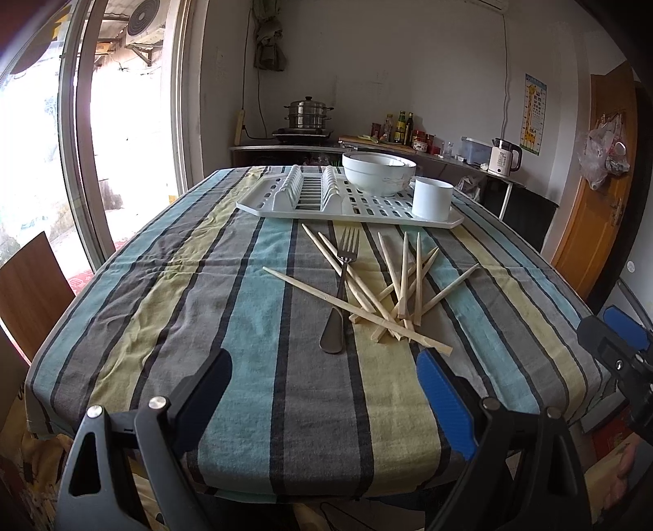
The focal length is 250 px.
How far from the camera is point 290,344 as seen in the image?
0.185 m

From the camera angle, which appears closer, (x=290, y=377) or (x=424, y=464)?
(x=424, y=464)

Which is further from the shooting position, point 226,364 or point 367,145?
point 367,145

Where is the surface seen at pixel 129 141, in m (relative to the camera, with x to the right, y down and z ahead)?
(-1.660, -1.196, 1.422)

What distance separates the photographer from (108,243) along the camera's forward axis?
703 millimetres

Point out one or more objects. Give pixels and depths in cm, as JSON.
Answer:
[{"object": "white cup", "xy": [432, 197], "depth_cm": 36.3}, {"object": "metal fork", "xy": [342, 285], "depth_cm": 24.4}, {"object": "white dish rack tray", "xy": [310, 212], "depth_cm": 36.7}]

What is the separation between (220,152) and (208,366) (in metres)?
1.463

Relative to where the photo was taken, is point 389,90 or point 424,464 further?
point 389,90

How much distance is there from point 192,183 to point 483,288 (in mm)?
1393

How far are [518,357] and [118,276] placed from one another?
0.447 meters

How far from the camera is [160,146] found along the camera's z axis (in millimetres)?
1024

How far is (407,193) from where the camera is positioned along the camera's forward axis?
1.704 ft

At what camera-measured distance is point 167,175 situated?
112.5 cm

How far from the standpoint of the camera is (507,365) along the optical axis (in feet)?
0.548

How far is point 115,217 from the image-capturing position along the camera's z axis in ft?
6.783

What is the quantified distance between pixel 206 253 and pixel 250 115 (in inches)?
61.16

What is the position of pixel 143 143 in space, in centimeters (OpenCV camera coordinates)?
(-136.8, -105.2, 133.9)

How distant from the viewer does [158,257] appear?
0.272m
